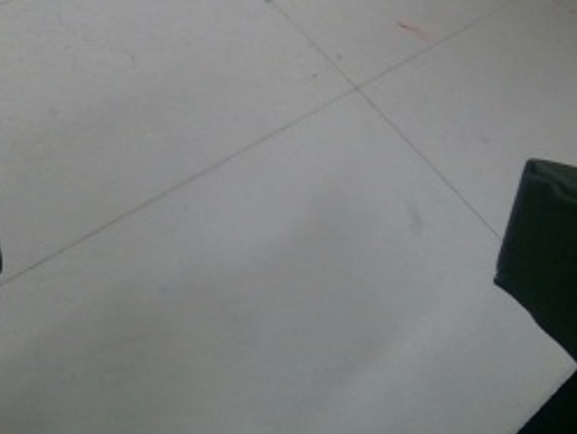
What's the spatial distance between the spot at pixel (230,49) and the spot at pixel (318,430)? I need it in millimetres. 124 millimetres
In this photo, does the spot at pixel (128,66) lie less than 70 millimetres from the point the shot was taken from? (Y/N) N
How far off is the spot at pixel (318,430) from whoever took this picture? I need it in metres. 0.125 metres
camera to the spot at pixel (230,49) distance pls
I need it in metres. 0.174 metres
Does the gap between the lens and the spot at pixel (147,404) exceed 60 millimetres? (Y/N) Y
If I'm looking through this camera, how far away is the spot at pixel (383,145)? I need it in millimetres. 173 millimetres
